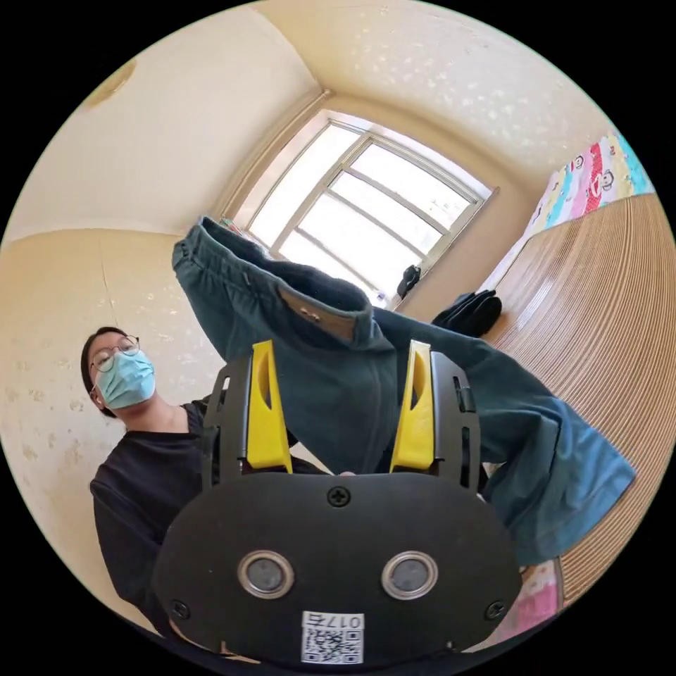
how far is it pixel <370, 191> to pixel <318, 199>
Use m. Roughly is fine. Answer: 0.5
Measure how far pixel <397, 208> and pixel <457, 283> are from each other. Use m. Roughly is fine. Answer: 0.8
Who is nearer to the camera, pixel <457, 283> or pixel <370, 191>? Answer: pixel <457, 283>
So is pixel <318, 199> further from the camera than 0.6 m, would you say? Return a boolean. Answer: true
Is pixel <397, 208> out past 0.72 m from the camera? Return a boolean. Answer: true
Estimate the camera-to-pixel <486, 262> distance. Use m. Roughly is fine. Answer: 1.0
